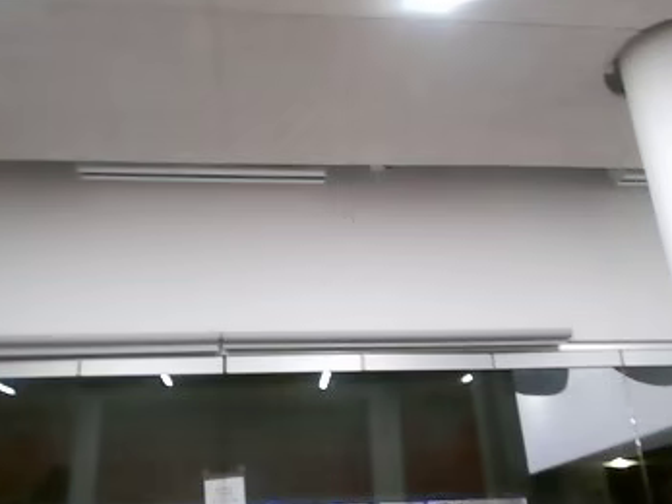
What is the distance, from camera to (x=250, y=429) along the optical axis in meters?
2.899

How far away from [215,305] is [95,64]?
1.058m

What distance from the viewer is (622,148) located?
3120 millimetres

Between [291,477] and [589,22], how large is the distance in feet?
7.120

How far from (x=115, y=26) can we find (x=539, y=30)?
4.836ft

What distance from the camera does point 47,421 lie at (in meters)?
2.789

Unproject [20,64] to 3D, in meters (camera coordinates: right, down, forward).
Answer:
(-1.111, -0.654, 2.371)

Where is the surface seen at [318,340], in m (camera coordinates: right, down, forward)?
(-0.077, 0.390, 2.876)

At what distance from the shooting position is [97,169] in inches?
116.15

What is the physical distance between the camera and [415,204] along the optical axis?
3.157 m

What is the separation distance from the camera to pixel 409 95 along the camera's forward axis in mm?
2679

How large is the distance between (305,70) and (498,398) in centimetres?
175.7

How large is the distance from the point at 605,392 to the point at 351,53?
2.043 m

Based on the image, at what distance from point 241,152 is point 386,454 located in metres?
1.508

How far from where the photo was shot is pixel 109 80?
2475 millimetres

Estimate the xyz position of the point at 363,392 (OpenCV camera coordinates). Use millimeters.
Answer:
(127, 658, 3034)

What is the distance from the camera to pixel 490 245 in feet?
10.312

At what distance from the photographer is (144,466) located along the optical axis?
9.122ft
